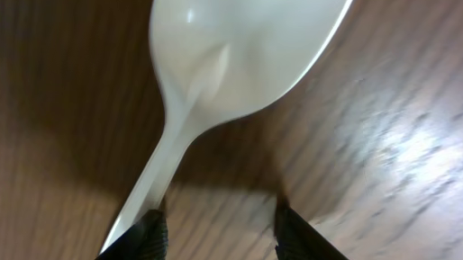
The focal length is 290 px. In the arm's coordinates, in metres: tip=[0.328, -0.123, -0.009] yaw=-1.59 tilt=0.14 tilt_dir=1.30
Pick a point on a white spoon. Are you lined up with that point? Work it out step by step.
White spoon: pixel (246, 18)
Going straight down, the gripper lands at: (217, 221)
Error right in the picture ≈ 0.007 m
Error up in the picture ≈ 0.065 m
Picture right, in the arm's axes = (cos(yaw), sin(yaw)) = (cos(-1.59), sin(-1.59)) = (-0.019, -1.000)
Picture up, in the arm's axes = (-sin(yaw), cos(yaw)) = (1.000, -0.019)
Move = error right · picture right + error up · picture up = 0.007 · (-0.019, -1.000) + 0.065 · (1.000, -0.019) = (0.065, -0.008) m
Goal = tip + move = (0.328, -0.123) + (0.065, -0.008) = (0.393, -0.131) m
Distance to move = √(0.065² + (-0.008)²) = 0.065 m
Lined up (within 0.02 m)? 0.065 ≥ 0.02, so no
